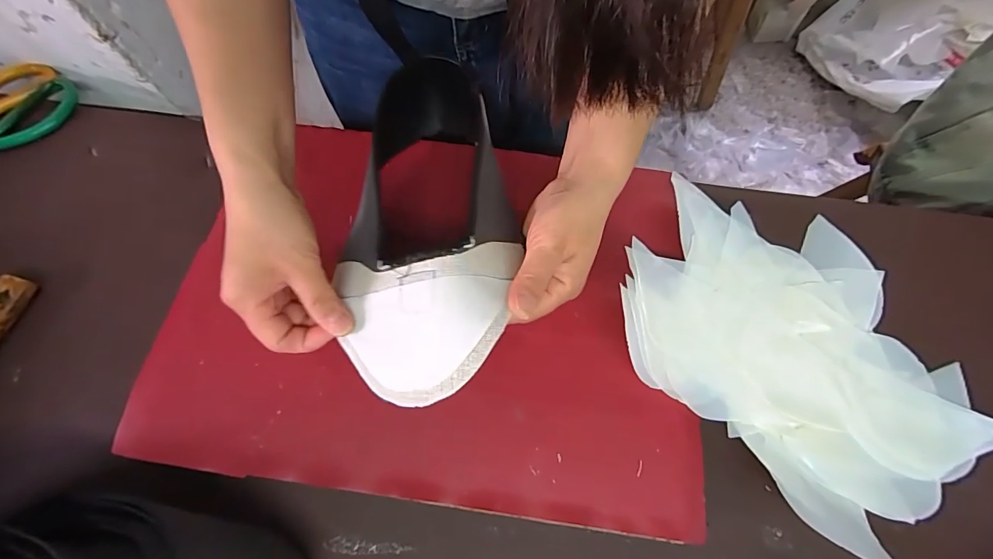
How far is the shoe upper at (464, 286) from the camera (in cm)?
30.0
